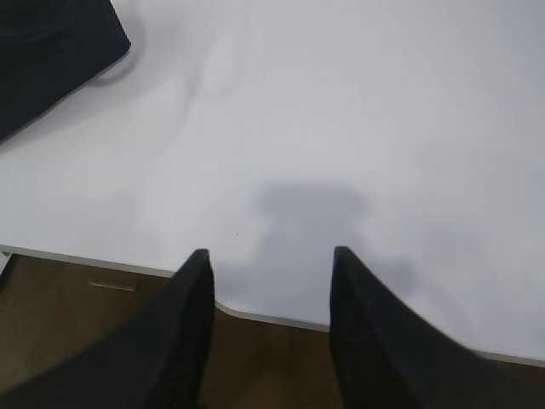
- What's the 3D distance the curved cut-out at (255, 317) to the surface at (295, 383), in centimetres? Answer in a sentence.
- They're about 73.2 centimetres apart.
- What's the 3D distance the surface at (243, 141) to the surface at (374, 112), in centimetres? Answer in a sentence.
- They're about 14.8 centimetres apart.
- What's the 3D distance the surface at (165, 303) to the surface at (177, 365), in centimetres? Answer in a sentence.
- They're about 1.4 centimetres apart.
- What's the 3D distance the surface at (275, 312) to the surface at (201, 376), in centimetres? Answer in a sentence.
- They're about 23.7 centimetres apart.
- Out of the surface at (295, 383) and the curved cut-out at (255, 317), which one is the farther away? Tell me briefly.
- the surface at (295, 383)
- Who's farther from the camera here, the surface at (275, 312) or the surface at (243, 141)? Tell me briefly.
- Farther: the surface at (243, 141)
